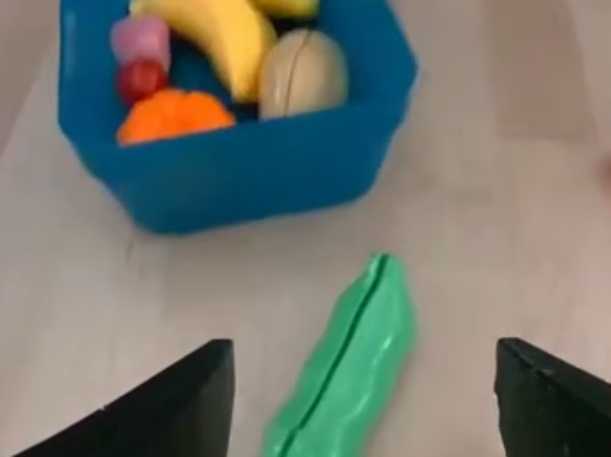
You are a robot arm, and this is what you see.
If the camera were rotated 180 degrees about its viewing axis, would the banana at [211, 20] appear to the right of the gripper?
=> yes
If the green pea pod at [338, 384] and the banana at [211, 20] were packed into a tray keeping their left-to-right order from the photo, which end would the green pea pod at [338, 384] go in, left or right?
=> right
